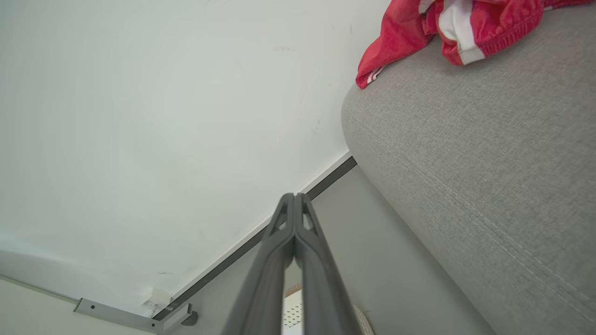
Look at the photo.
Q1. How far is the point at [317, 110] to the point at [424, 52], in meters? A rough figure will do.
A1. Just about 0.41 meters.

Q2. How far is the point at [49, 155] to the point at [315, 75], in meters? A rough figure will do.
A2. Just about 0.77 meters.

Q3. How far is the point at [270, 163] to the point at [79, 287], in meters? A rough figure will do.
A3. Just about 0.95 meters.

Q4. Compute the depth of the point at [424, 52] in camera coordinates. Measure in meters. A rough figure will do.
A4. I'd say 0.28 meters.

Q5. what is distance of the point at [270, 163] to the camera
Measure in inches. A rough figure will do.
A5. The camera is 29 inches from the point at [270, 163].

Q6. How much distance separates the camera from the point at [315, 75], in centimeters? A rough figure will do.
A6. The depth is 62 centimeters.

